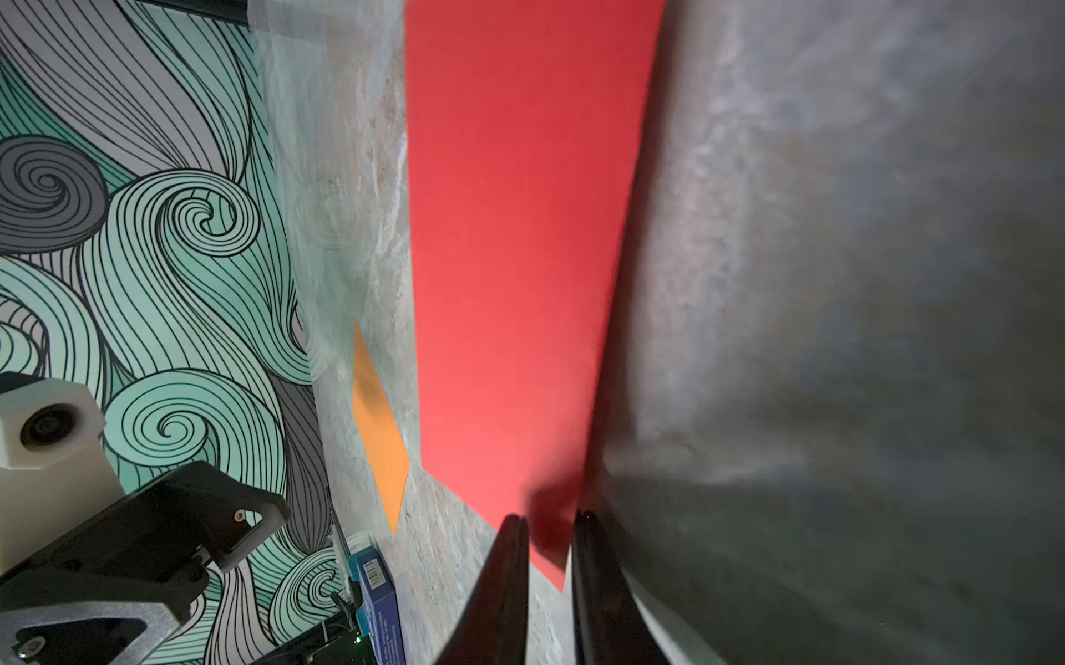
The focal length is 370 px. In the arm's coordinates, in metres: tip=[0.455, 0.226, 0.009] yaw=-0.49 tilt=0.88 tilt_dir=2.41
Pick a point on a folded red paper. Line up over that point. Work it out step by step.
Folded red paper: at (518, 230)
Where the gripper would land: (560, 529)
Gap right in the image ≈ -0.014 m
Gap up in the image ≈ 0.072 m
Image right, in the arm's axes = (cos(yaw), sin(yaw)) = (cos(-0.49), sin(-0.49)) = (0.882, -0.471)
Image up, in the arm's axes = (-sin(yaw), cos(yaw)) = (0.471, 0.882)
Move = gap right × image right + gap up × image up = -0.014 × (0.882, -0.471) + 0.072 × (0.471, 0.882) = (0.022, 0.070) m
New position = tip + move = (0.455, 0.226) + (0.022, 0.070) = (0.477, 0.296) m
Length of the move = √(0.022² + 0.070²) = 0.073 m
Lined up before the move (within 0.02 m)? 0.073 ≥ 0.02, so no
